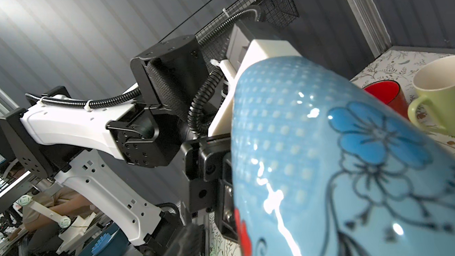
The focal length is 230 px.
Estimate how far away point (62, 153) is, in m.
0.392
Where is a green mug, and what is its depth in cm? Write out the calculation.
Pixel: (453, 94)
Edges: (442, 57), (451, 136)
Apparent size = √((451 − 442)² + (136 − 57)²) = 80 px
True size ≈ 12.3 cm
Depth = focal length × true size / apparent size = 230 × 12.3 / 80 = 35.4 cm
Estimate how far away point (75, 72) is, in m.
0.673
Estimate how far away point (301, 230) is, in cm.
5.7
